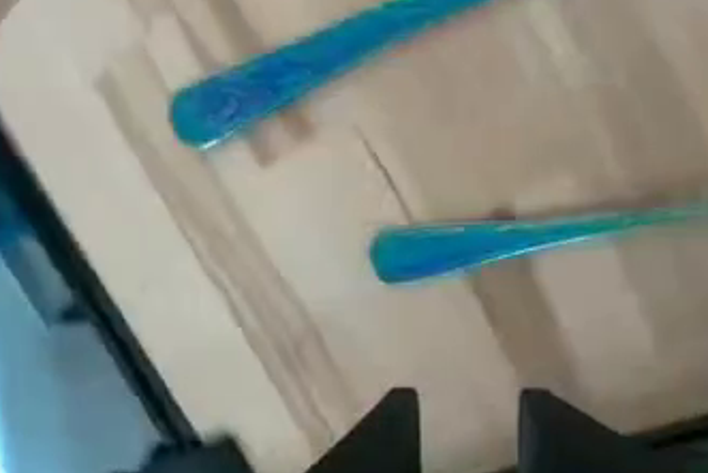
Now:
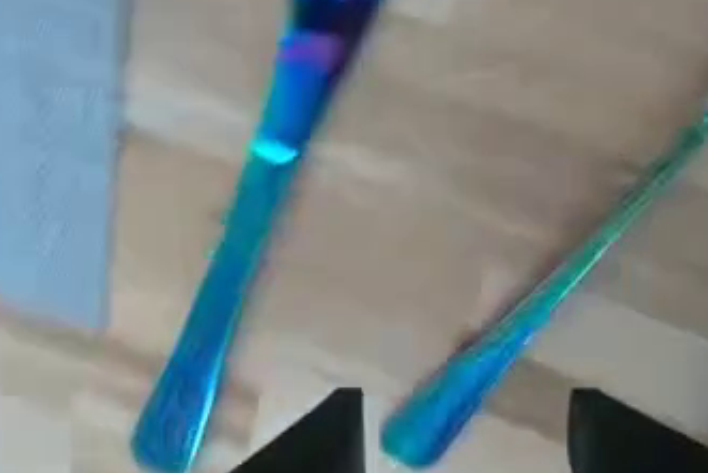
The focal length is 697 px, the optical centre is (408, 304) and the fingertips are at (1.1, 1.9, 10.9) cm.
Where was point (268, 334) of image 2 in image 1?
[362, 94]
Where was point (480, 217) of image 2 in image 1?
[596, 135]
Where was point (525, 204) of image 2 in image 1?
[631, 151]
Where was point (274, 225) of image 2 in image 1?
[444, 21]
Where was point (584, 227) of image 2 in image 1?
[653, 199]
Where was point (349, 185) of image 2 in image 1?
[525, 38]
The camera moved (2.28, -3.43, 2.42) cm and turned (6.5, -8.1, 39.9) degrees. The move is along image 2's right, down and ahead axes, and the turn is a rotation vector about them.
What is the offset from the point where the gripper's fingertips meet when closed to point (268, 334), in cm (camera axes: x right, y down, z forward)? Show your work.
Match in image 1: (362, 94)
Lens distortion: small
Corrected for the turn = (362, 94) rotated by (-6.5, 8.1, -39.9) degrees = (359, 216)
Parallax in y = 216 − 334 = -118 px
Pixels from centre = 216 − 304 = -88 px
Depth = (focal length × move down − pixels from centre × move ahead) / parallax = (697 × (-3.43) − (-88) × 2.42) / (-118) = (-2390.71 − (-212.96)) / (-118) = -2177.75 / (-118) = 18.5 cm
Right of the camera = (x − centre x) × depth / focal length = (268 − 408) × 18.5 / 697 = -3.7 cm
Down from the camera = (y − centre y) × depth / focal length = (334 − 304) × 18.5 / 697 = 0.8 cm
From the fingertips = (right, down, depth) − fingertips = (-3.7, 0.8, 18.5) − (1.1, 1.9, 10.9) = (-4.8, -1.1, 7.6) cm
Is that point where the fingertips would close? no
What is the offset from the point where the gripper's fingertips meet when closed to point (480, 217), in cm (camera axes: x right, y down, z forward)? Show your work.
Match in image 1: (596, 135)
Lens distortion: small
Corrected for the turn = (596, 135) rotated by (-6.5, 8.1, -39.9) degrees = (561, 93)
Parallax in y = 93 − 217 = -124 px
Pixels from centre = 93 − 304 = -211 px
Depth = (focal length × move down − pixels from centre × move ahead) / parallax = (697 × (-3.43) − (-211) × 2.42) / (-124) = (-2390.71 − (-510.62)) / (-124) = -1880.09 / (-124) = 15.2 cm
Right of the camera = (x − centre x) × depth / focal length = (480 − 408) × 15.2 / 697 = 1.6 cm
Down from the camera = (y − centre y) × depth / focal length = (217 − 304) × 15.2 / 697 = -1.9 cm
From the fingertips = (right, down, depth) − fingertips = (1.6, -1.9, 15.2) − (1.1, 1.9, 10.9) = (0.5, -3.8, 4.3) cm
Is that point where the fingertips would close? no
